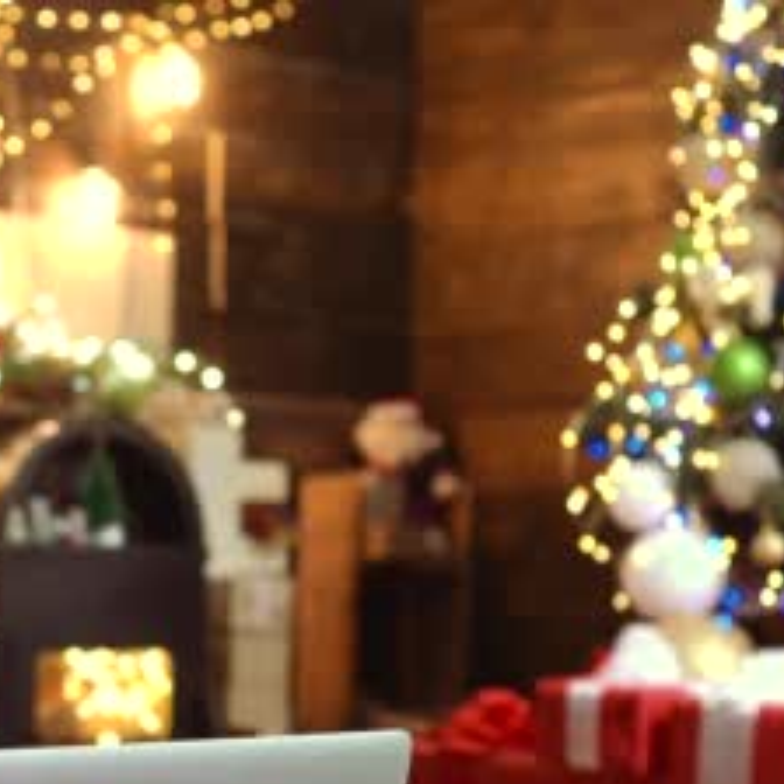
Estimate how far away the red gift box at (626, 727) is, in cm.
271.3
